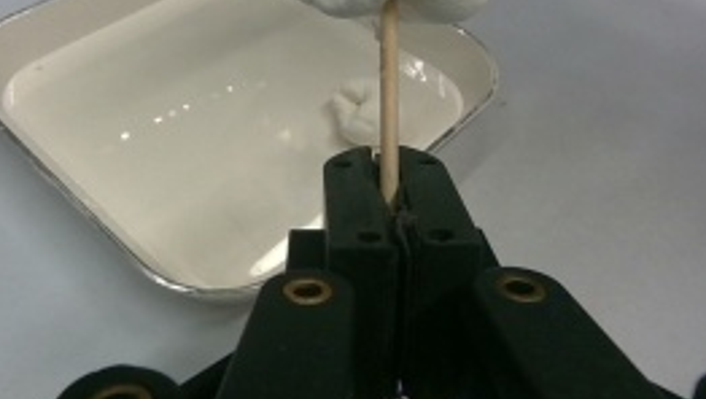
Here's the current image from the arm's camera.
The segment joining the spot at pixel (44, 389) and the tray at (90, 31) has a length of 14.5 cm.
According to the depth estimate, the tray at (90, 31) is 22.9 cm from the camera.
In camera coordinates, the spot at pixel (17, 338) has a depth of 15.5 cm.
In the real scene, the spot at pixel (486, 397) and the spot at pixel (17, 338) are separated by 13.8 cm, point to point.
